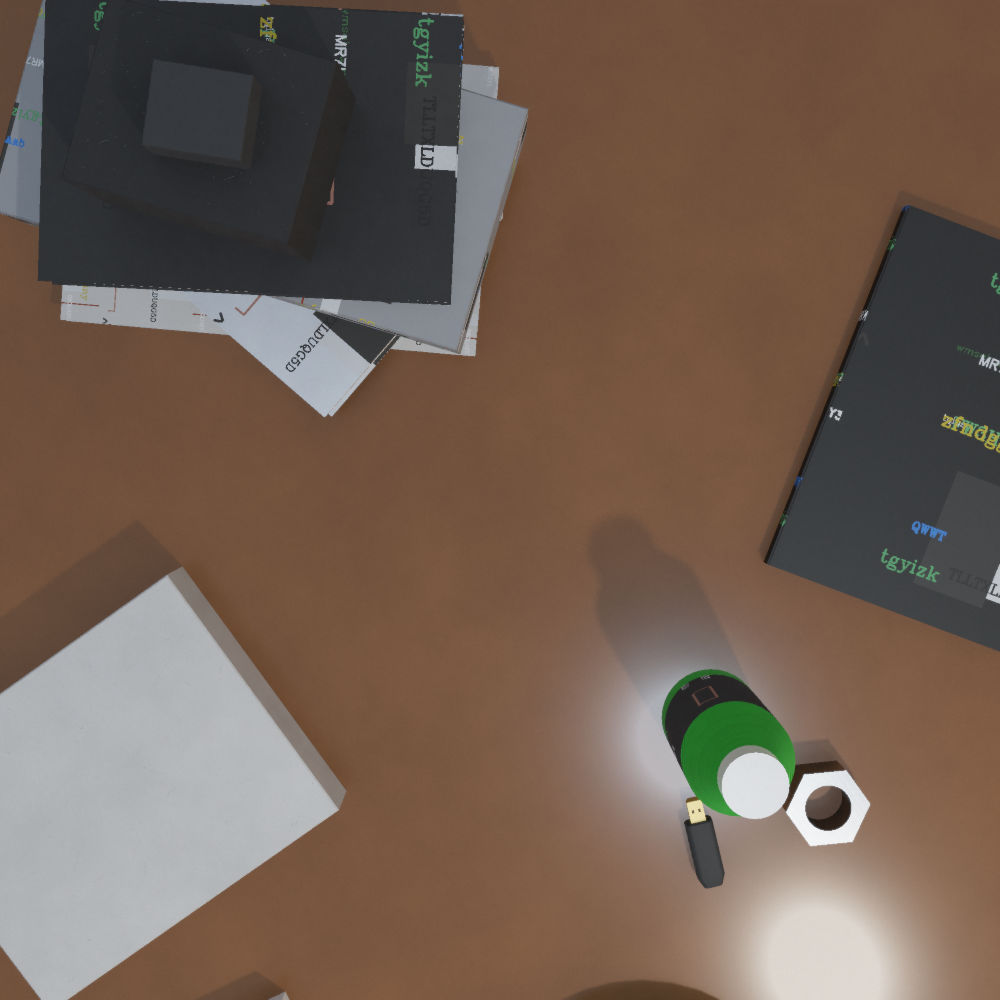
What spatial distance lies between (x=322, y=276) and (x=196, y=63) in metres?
0.109

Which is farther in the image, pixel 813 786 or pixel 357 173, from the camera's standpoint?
pixel 813 786

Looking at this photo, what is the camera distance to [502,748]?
74.4cm

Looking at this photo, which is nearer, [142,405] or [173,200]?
[173,200]

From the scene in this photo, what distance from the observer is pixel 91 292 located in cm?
71.4

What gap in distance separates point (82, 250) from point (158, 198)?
87 mm

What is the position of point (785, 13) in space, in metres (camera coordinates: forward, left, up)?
(0.716, -0.148, 0.253)

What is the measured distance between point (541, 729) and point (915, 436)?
25.2 centimetres

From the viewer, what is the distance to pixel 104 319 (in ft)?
2.347

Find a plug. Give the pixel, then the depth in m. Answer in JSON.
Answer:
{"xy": [703, 845], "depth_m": 0.737}

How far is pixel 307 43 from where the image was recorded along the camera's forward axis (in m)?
0.596

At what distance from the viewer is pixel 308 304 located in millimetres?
625

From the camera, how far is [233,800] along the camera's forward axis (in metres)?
0.710

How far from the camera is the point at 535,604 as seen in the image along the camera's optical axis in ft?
2.423

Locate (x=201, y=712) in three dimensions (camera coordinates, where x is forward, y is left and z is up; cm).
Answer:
(70.6, 15.3, -10.9)

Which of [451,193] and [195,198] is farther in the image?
[451,193]

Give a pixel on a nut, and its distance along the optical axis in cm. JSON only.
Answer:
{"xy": [839, 820], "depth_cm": 73.5}

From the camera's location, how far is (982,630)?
729mm

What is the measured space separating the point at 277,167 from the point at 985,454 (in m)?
0.404
